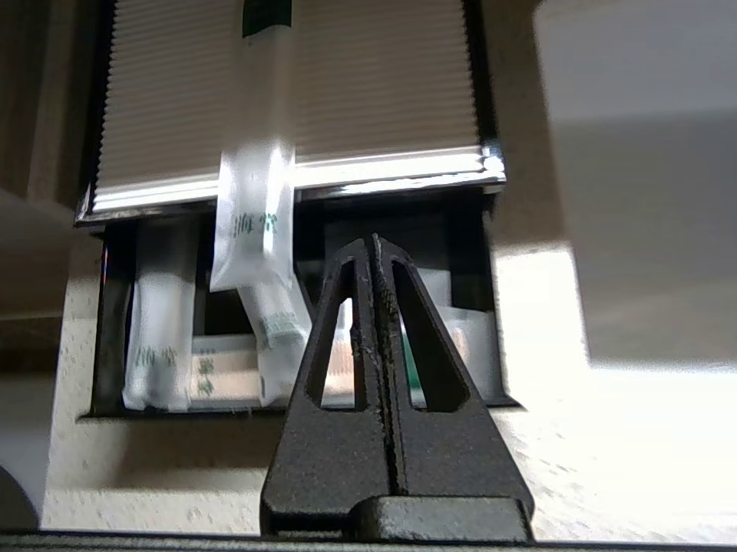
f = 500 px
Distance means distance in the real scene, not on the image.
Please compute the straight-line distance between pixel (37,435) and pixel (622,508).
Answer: 576 mm
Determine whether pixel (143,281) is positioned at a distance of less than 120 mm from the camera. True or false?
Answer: false
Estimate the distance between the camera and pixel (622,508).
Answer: 252 mm
